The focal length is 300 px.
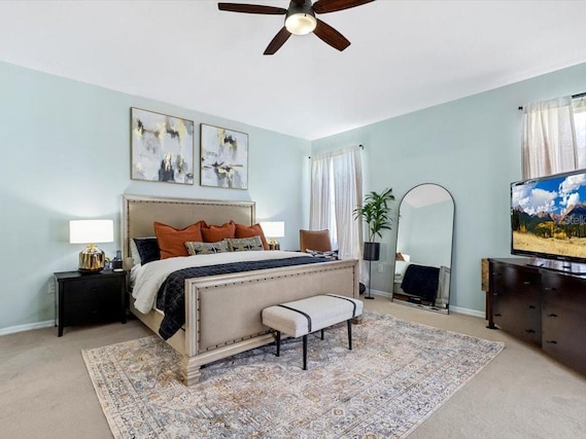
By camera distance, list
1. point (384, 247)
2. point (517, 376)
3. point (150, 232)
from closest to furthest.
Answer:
point (517, 376) < point (150, 232) < point (384, 247)

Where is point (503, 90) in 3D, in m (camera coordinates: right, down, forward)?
(2.48, -1.52, 3.66)

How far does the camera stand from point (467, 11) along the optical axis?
239 cm

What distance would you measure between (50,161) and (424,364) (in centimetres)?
422

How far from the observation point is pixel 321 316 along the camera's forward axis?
2432 millimetres

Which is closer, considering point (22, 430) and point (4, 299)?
point (22, 430)

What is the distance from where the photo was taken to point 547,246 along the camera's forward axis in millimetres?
2833

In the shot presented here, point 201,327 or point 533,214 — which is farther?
point 533,214

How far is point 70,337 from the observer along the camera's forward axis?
2.95 metres

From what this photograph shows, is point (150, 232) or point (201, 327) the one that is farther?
point (150, 232)

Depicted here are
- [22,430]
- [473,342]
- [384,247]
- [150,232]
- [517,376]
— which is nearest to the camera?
[22,430]

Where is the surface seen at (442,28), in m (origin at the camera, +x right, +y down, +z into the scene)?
(1.25, -1.61, 2.59)

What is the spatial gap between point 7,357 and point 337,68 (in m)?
4.05

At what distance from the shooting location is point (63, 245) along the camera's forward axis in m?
3.38

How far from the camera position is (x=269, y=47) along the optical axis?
2412 millimetres

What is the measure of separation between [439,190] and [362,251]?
152 centimetres

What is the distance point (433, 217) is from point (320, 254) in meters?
1.64

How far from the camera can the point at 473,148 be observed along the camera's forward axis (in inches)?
153

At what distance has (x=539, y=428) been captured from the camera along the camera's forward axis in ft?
5.66

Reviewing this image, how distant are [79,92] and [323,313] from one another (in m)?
3.65

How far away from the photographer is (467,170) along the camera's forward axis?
12.9 feet

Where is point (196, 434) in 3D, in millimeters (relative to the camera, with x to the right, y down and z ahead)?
(-516, 1145, 1610)

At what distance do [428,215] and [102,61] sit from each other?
4289 mm
